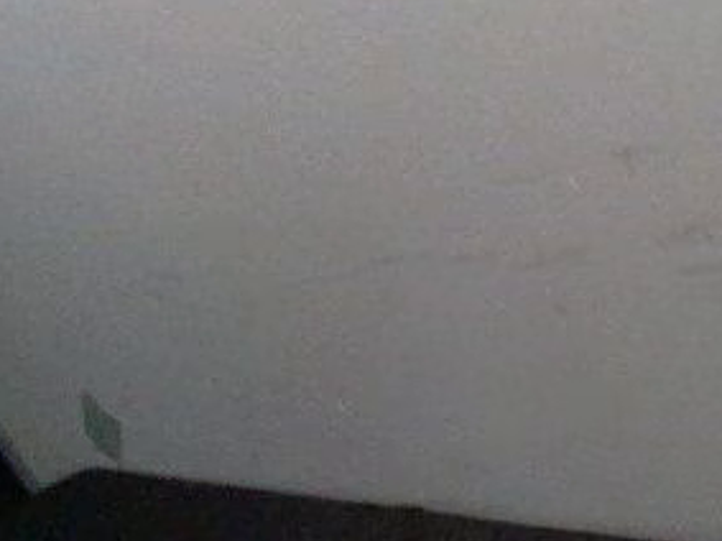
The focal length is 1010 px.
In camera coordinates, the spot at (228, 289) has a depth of 68.8 cm.
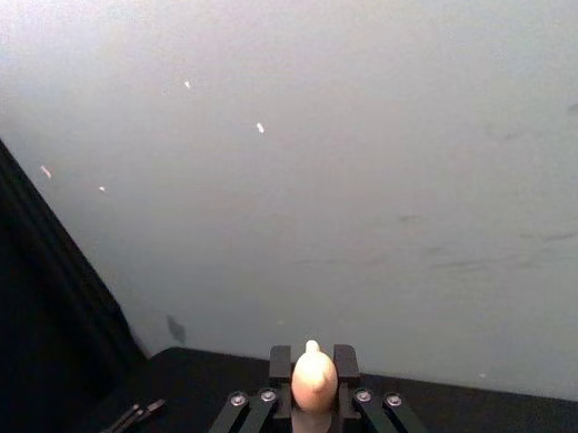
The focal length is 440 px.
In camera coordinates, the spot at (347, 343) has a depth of 59.7 cm.
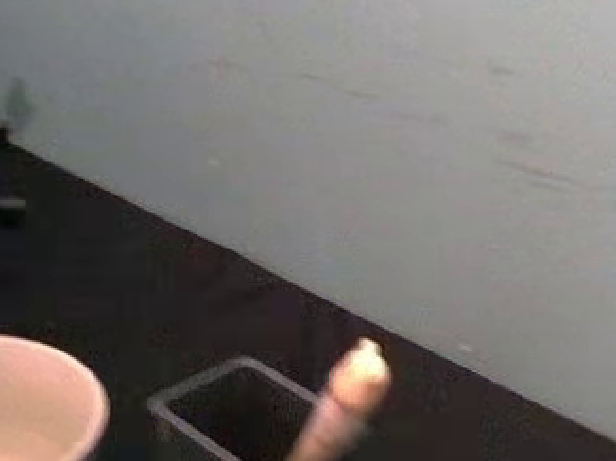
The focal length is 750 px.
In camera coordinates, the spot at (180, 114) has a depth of 71.7 cm.
